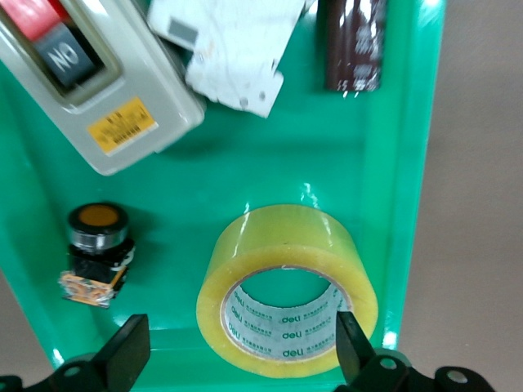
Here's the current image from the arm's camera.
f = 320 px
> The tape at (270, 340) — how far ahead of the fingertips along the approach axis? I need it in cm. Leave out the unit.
5.7
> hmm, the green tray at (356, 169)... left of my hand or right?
right
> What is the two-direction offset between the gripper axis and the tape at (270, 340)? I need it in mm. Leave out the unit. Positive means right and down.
14, 44
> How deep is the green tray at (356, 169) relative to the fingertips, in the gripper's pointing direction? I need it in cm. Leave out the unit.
4.4
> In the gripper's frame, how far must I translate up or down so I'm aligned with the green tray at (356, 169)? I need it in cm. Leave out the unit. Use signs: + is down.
-7.8
